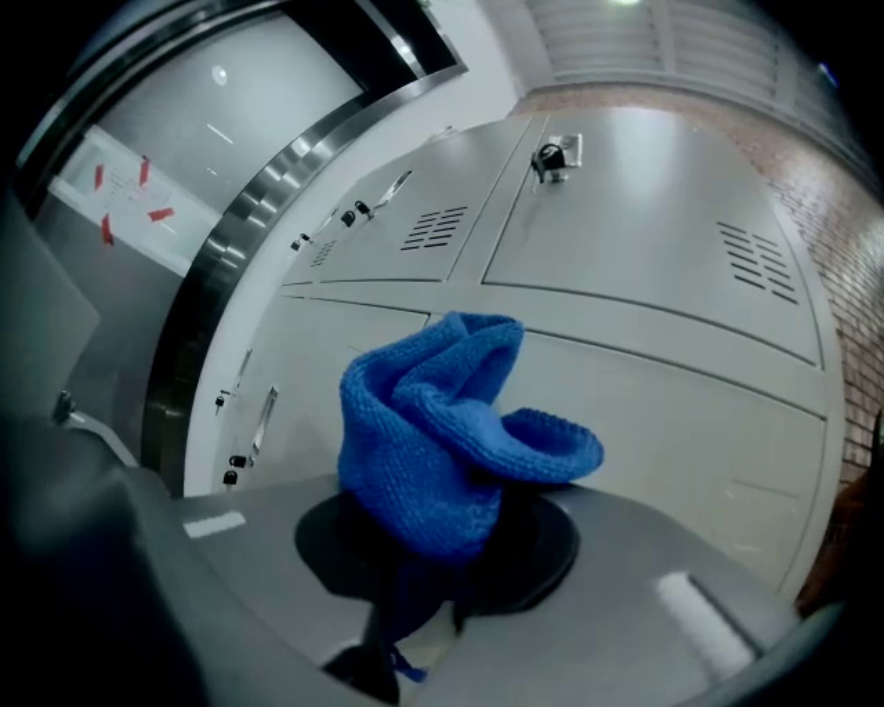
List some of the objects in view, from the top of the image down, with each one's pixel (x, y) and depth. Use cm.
- grey metal locker: [420, 234], 21.5 cm
- grey metal locker: [286, 416], 21.5 cm

